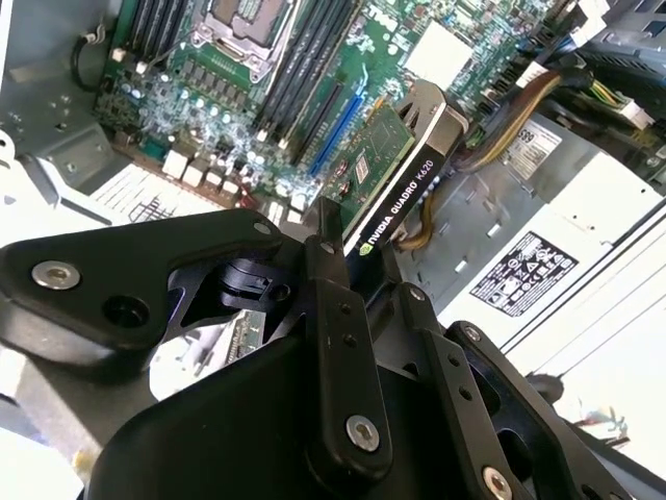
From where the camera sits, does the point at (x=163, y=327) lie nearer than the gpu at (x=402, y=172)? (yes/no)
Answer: yes
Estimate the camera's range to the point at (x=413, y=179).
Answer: 13.5 cm
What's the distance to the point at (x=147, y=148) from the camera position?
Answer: 39.6 cm
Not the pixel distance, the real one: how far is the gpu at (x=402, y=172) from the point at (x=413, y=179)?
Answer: 0.4 cm
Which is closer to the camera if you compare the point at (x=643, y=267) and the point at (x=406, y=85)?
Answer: the point at (x=406, y=85)
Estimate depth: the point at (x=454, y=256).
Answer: 34.2 cm
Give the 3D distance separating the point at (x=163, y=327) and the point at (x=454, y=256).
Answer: 30.3 cm
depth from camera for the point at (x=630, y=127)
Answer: 31.1 cm
